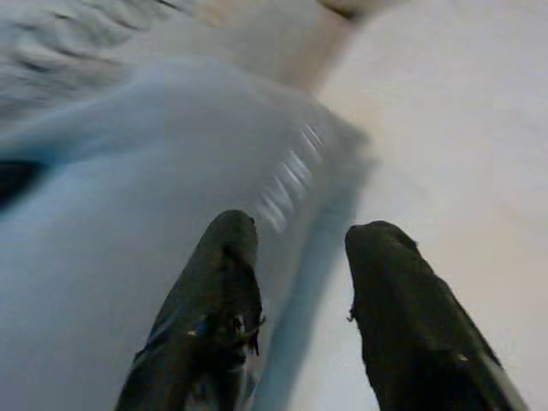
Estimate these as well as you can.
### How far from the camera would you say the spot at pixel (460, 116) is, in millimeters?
Roughly 385 millimeters from the viewpoint.

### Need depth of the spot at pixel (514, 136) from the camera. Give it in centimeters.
Looks like 31.9 centimeters.

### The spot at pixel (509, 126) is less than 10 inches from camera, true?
Nope

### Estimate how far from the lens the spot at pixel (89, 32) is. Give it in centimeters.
Around 42.7 centimeters.

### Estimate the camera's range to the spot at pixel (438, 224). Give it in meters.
0.285 meters from the camera.

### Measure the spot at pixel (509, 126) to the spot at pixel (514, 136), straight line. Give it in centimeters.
About 2.1 centimeters.

